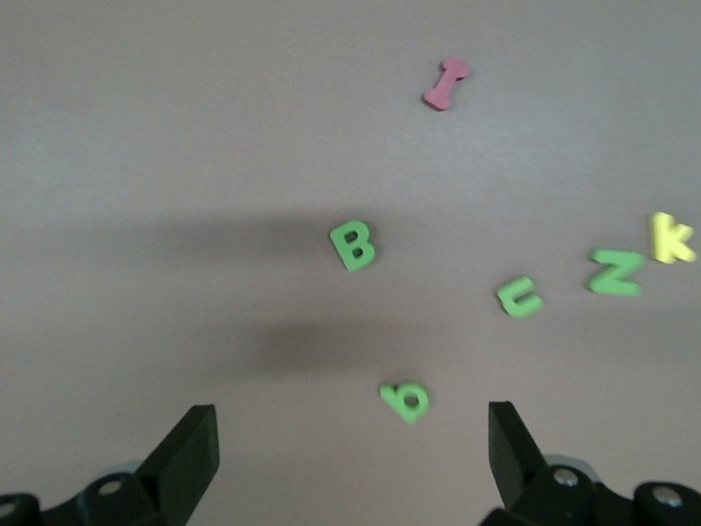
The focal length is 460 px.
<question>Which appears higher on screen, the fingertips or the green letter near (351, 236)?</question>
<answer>The green letter near (351, 236) is higher in the 2D image.</answer>
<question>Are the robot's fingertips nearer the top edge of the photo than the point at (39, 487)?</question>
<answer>Yes.</answer>
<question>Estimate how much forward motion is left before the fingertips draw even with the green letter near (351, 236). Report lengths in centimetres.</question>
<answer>15.8 centimetres from the fingertips.</answer>
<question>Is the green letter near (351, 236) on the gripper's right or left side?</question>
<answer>Looks like left.</answer>
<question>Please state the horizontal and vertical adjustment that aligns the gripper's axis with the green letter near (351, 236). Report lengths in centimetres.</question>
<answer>Go 1.0 centimetres to the left and 4.5 centimetres up.</answer>
